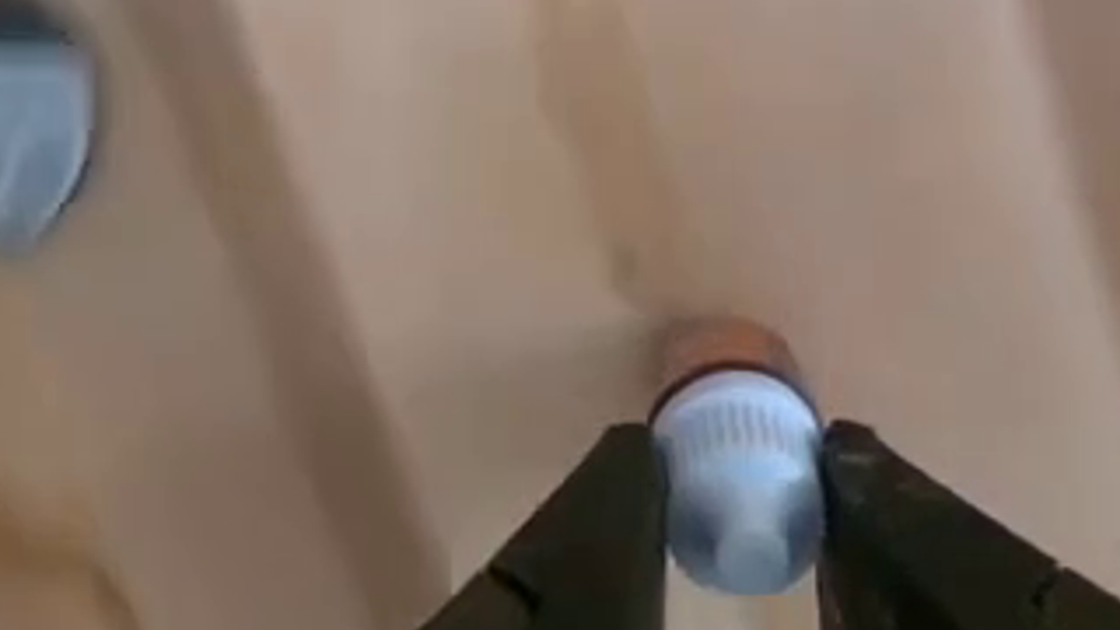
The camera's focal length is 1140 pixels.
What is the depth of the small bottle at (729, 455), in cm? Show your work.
Real size ~ 1.3 cm
Edge pixels: (663, 455), (817, 455)
Size in pixels = 817 - 663 = 154 px
Depth = focal length * real size / size in pixels = 1140 * 1.3 / 154 = 9.6 cm
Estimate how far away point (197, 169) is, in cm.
13.8
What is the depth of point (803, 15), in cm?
12.6
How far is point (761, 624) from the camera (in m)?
0.136
